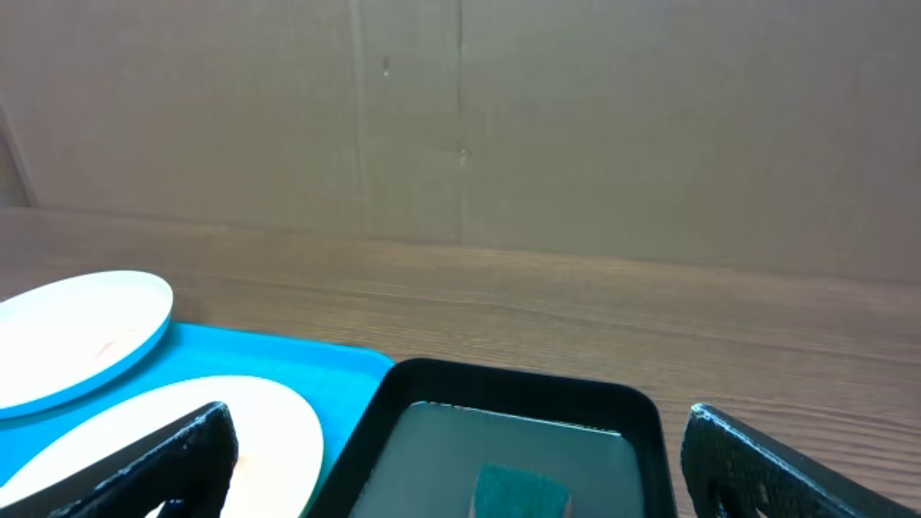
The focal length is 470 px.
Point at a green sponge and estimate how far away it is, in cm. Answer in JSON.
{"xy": [515, 494], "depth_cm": 26.0}
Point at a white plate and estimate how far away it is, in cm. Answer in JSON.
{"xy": [84, 324], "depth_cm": 45.2}
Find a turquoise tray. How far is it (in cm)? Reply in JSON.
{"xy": [334, 373], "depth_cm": 40.2}
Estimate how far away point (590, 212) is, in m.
0.596
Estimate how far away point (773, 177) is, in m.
0.528
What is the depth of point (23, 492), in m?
0.279
